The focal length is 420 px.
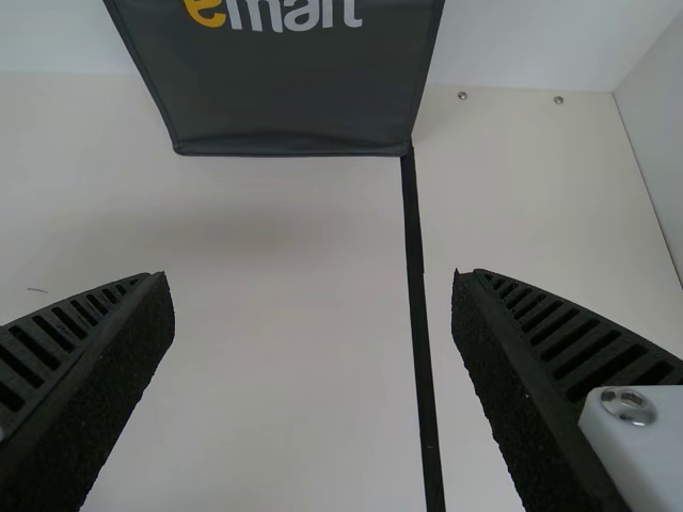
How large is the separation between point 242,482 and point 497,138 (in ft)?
1.656

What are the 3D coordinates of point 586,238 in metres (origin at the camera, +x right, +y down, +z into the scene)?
(0.294, -0.021, 0.502)

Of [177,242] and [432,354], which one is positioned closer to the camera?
[432,354]

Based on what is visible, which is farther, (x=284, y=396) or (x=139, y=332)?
(x=284, y=396)

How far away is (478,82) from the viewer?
59.5 centimetres

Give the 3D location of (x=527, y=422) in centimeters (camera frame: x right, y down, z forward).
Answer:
(3.2, 2.9, 7.3)

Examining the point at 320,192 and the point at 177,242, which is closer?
the point at 177,242

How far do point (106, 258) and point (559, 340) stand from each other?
48.7cm

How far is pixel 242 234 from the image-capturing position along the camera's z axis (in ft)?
1.581

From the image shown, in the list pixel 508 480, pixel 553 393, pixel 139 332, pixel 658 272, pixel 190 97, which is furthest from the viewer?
pixel 658 272

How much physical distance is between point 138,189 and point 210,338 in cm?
21.1

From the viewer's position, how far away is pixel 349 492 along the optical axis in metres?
0.376

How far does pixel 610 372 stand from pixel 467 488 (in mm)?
370

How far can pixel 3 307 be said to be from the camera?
0.434m

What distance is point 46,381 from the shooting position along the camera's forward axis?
0.237ft

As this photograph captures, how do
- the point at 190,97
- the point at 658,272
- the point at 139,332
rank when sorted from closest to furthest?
the point at 139,332, the point at 190,97, the point at 658,272

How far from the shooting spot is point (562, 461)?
2.42 inches

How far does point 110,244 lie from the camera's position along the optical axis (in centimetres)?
46.8

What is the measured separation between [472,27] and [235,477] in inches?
22.32

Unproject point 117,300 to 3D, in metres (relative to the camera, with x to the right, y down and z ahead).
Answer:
(-0.053, 0.011, 0.098)

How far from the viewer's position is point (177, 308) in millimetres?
440

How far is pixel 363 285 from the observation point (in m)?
0.462

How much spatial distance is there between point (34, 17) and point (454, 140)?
54.1 cm
